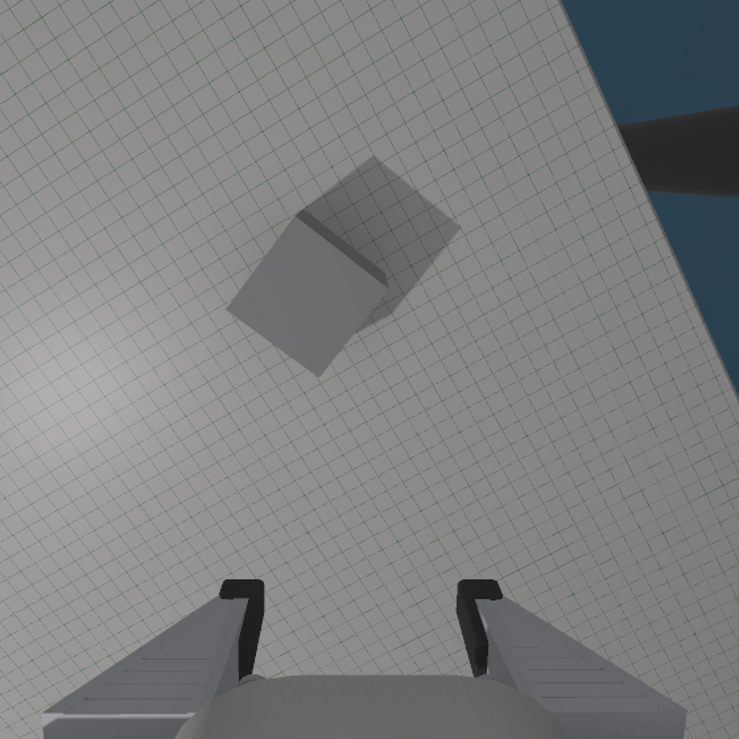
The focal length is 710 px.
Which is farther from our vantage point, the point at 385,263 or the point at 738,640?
the point at 738,640

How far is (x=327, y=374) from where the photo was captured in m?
0.37

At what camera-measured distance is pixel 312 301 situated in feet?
1.01

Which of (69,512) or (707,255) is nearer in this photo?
(69,512)

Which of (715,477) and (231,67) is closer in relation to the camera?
(231,67)

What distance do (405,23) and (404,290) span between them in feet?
0.41

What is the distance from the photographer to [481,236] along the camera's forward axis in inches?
13.93

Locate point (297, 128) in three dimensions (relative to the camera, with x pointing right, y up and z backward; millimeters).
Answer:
(-34, 115, -338)

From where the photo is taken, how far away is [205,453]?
0.38 m

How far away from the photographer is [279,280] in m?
0.31

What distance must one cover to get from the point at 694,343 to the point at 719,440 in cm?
5.8

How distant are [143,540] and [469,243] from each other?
0.794 feet

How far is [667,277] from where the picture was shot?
0.36 m

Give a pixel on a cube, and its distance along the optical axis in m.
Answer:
[309,293], 0.309 m

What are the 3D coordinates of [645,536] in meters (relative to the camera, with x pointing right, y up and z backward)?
(0.157, -0.095, -0.402)

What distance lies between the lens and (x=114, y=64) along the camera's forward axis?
1.080 ft

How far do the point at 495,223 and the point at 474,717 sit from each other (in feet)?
0.96

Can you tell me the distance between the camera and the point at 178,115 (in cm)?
33.6
